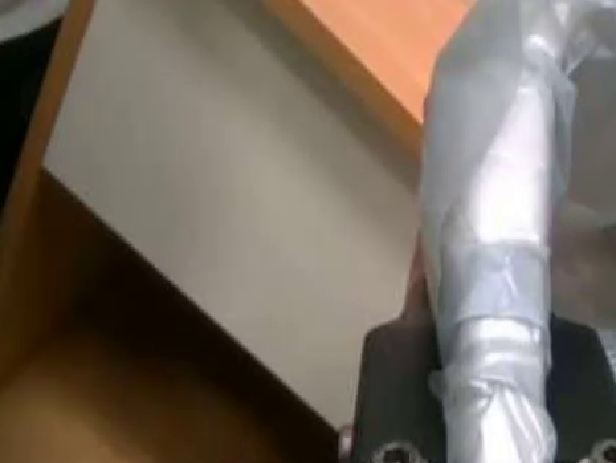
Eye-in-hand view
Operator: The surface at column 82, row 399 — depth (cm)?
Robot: 59.0 centimetres
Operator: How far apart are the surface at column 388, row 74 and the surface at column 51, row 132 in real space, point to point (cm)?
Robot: 19.7 centimetres
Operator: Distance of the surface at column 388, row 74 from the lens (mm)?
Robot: 324 millimetres
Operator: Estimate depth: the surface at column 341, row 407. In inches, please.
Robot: 15.7 inches
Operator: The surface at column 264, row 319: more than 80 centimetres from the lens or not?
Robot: No
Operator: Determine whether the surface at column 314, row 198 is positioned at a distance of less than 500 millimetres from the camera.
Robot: Yes
